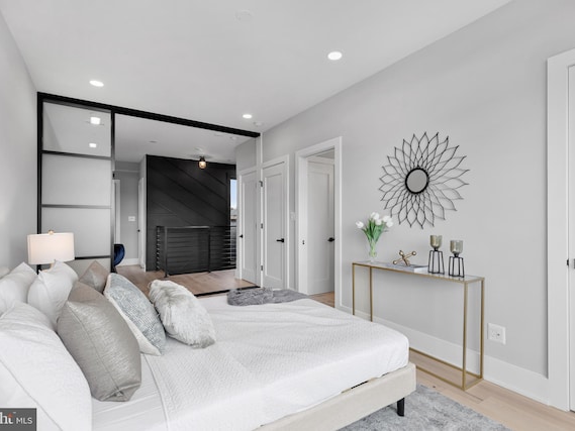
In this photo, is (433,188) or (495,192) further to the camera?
(433,188)

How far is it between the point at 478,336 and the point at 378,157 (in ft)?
6.01

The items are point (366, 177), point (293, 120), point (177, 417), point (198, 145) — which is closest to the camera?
point (177, 417)

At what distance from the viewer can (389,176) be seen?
3.02 meters

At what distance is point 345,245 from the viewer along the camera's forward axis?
3.54 meters

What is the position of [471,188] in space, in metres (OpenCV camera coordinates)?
(1.46, -0.22, 2.36)

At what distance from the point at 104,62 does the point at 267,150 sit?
260 cm

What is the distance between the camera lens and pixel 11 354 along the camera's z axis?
0.84 meters

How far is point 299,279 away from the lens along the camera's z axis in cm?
432

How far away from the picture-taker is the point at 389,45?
104 inches

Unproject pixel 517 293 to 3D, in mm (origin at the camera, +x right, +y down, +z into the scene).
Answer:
(1633, 551, 2105)

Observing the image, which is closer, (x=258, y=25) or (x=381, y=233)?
(x=258, y=25)

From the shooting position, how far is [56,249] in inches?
99.9

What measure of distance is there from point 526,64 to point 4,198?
3.91 m

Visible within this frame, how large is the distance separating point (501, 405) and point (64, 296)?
8.87 ft

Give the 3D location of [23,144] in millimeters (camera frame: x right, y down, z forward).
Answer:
(-2497, -670, 2853)

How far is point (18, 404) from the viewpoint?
0.83m

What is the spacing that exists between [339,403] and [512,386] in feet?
4.96

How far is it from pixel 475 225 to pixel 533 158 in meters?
0.59

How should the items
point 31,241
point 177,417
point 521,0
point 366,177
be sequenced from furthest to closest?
point 366,177 > point 31,241 > point 521,0 > point 177,417

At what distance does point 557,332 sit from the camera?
1.90 metres

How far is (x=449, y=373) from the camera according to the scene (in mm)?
2345

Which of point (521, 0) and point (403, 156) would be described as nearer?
point (521, 0)
